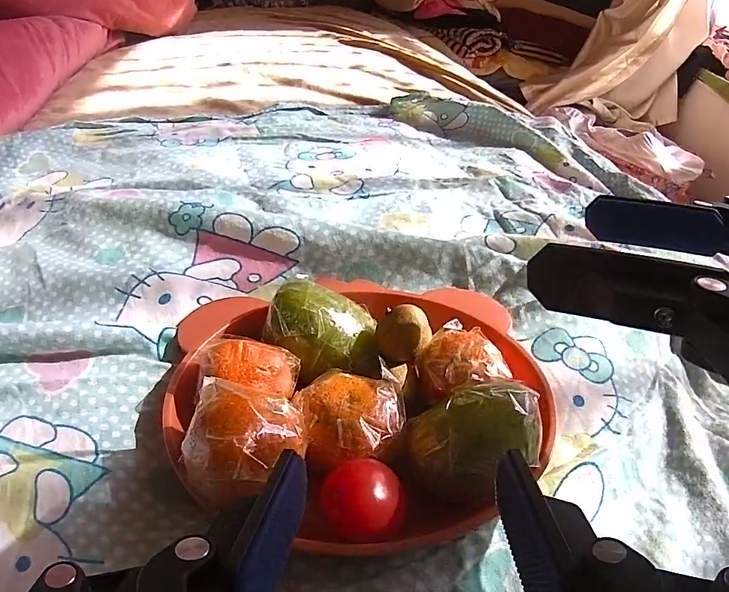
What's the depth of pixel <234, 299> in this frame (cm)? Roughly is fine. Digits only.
22
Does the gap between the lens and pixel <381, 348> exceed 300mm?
nope
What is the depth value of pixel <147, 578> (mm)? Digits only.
67
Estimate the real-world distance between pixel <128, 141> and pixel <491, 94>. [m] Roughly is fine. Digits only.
0.53
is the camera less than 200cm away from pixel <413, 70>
yep
